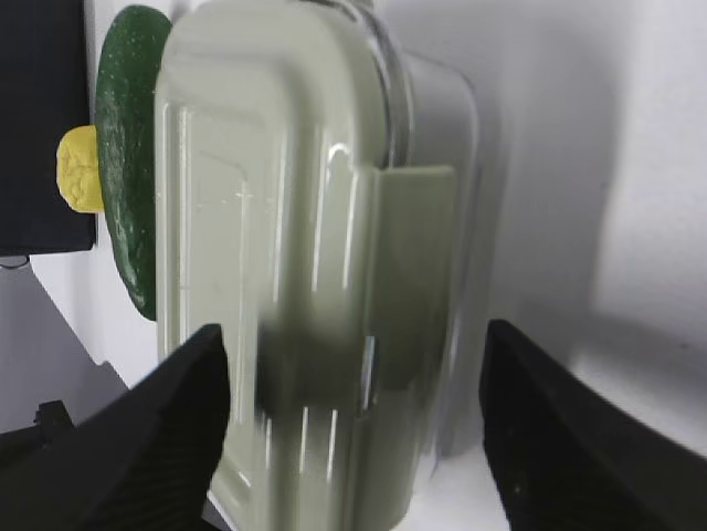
Range to point x=562, y=215?
A: 5.1 inches B: 1.6 inches C: 2.9 inches
A

Tell me: point x=136, y=422 or point x=361, y=457, which is nearer the camera?
A: point x=361, y=457 B: point x=136, y=422
B

how far away is point x=470, y=433 from the camera in this shot
A: 0.6 inches B: 2.9 inches C: 6.3 inches D: 1.3 inches
C

Looking at this photo, what's the depth of point x=602, y=206?
A: 4.8 inches B: 1.2 inches C: 2.4 inches
A

closest to cam between point x=485, y=187 and point x=687, y=198?
A: point x=687, y=198 B: point x=485, y=187
A

